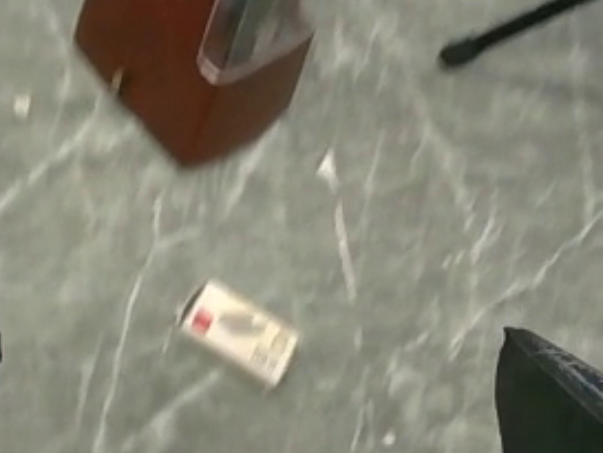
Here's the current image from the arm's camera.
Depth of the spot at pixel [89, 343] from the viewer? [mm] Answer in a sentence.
Its depth is about 406 mm.
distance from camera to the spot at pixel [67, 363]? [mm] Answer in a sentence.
I'd say 398 mm.
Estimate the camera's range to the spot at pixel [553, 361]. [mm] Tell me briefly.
Estimated at 121 mm.
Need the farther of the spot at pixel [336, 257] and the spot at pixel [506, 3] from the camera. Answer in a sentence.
My answer is the spot at pixel [506, 3].
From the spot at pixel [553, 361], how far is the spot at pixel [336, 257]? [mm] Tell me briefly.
370 mm
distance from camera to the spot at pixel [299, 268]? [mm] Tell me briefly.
476 mm from the camera.
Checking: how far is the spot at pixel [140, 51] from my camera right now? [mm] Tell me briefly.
Depth: 445 mm.
